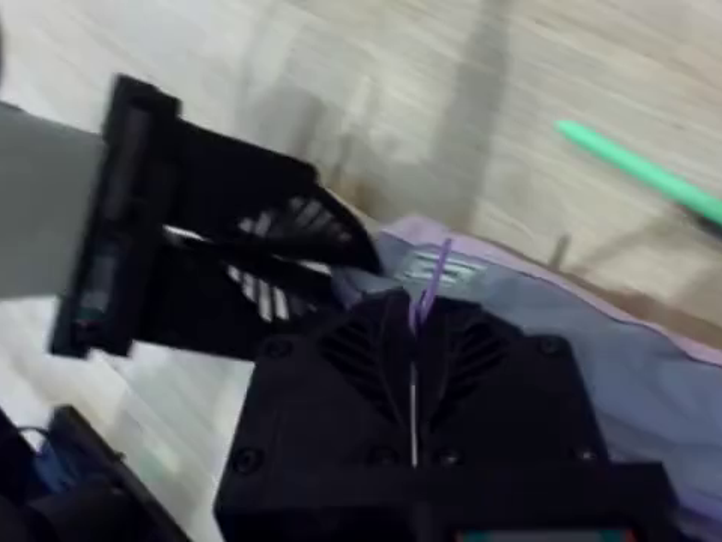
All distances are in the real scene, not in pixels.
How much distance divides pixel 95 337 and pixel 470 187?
0.657 ft

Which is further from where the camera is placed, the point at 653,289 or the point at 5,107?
the point at 653,289

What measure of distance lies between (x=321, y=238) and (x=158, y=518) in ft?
1.033

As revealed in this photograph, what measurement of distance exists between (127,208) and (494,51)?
0.685ft

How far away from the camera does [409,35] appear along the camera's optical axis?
0.326 m

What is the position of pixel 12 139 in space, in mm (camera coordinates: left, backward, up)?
(97, -162, 37)

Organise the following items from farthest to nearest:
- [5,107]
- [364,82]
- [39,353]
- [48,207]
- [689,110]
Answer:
1. [39,353]
2. [364,82]
3. [689,110]
4. [48,207]
5. [5,107]

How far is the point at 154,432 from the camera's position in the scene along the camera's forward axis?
0.450 metres

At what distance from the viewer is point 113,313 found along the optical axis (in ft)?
0.676

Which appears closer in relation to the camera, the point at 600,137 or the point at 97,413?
the point at 600,137

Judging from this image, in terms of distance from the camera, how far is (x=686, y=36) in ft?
0.823

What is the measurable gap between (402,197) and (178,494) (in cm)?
29.1

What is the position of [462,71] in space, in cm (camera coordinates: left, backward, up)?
(-5.8, -30.9, 11.4)

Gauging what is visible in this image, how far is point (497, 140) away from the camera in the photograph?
11.83 inches

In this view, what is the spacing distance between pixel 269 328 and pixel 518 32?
20.6 cm

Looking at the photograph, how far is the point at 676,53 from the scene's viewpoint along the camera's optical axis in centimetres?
25.3

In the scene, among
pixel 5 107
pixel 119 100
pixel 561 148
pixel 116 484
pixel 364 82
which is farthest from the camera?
pixel 116 484

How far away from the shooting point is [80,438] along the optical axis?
48.4 centimetres

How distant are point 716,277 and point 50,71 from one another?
53.6 centimetres

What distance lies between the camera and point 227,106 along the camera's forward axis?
40.0 centimetres

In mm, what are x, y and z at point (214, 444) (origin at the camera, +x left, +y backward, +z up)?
(107, -418, -128)

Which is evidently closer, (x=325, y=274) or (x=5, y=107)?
(x=5, y=107)

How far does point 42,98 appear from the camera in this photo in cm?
50.9
